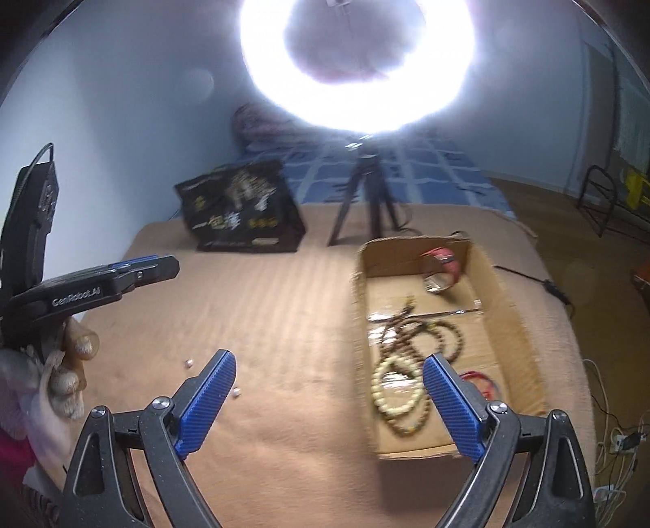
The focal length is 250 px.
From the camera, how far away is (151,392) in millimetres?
266

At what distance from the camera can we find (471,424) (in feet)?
0.21

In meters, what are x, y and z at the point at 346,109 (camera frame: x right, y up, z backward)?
(0.024, 0.211, -0.251)

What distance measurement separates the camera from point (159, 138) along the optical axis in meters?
0.58

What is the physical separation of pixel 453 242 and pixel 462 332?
0.13 m

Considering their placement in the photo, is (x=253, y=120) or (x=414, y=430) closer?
(x=414, y=430)

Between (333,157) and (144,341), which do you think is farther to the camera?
(333,157)

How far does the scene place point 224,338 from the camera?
1.064 feet

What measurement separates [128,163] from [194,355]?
0.62 m

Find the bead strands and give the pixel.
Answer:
[402, 389]

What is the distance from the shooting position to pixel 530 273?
331mm

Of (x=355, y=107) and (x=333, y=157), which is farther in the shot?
(x=333, y=157)

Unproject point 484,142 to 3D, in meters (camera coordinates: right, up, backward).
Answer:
(1.033, 0.920, -1.214)

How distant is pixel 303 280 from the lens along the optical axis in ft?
1.27

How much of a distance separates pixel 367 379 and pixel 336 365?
0.217ft

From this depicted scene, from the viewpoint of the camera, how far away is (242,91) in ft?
3.09

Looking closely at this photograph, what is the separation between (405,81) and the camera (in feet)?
0.66

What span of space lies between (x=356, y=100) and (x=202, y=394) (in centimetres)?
31.7

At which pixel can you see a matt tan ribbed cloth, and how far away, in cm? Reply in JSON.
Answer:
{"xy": [283, 324], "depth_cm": 33.1}
